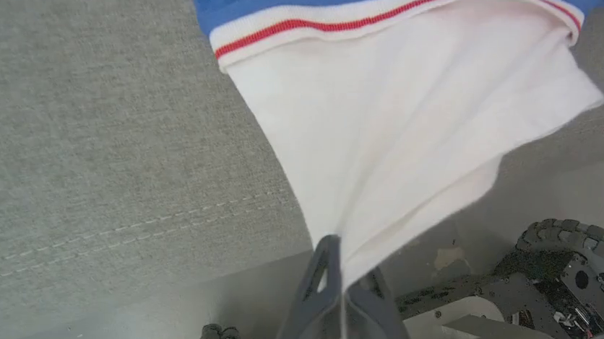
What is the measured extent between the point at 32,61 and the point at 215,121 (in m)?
0.073

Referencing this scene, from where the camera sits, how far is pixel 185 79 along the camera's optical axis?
0.173 m

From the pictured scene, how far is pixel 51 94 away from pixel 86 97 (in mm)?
13

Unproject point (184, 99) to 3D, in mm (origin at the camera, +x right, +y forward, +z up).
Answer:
(-52, 174, 31)

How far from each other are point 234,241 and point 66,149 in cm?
8.0

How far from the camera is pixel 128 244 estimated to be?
0.572 ft

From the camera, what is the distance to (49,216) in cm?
16.8

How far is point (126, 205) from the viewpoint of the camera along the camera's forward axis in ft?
0.567

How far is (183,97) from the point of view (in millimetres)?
174

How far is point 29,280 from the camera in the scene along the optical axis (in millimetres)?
172

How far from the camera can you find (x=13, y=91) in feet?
0.526

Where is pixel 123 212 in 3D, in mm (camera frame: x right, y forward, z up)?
(-80, 173, -20)

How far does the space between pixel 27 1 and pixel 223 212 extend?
115 mm

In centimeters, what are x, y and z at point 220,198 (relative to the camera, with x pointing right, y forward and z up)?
(-3.9, 18.2, -1.5)

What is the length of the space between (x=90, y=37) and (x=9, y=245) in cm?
9.6

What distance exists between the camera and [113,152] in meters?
0.169

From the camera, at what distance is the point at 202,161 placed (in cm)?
17.8

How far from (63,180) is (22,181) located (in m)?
0.015
